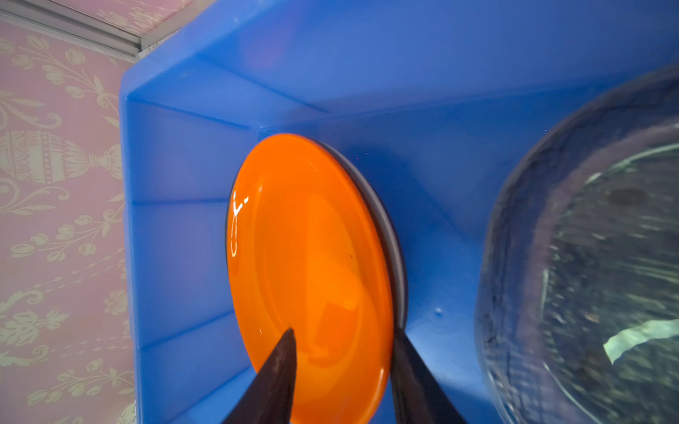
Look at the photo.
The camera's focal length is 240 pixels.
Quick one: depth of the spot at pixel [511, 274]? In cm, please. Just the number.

9.6

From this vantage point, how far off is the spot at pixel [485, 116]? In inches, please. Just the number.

4.5

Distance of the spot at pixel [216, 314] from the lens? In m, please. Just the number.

0.203

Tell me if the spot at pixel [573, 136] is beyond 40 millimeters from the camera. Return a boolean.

True

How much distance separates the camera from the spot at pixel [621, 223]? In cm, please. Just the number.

8.2

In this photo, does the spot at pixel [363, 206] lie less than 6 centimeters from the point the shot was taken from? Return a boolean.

False

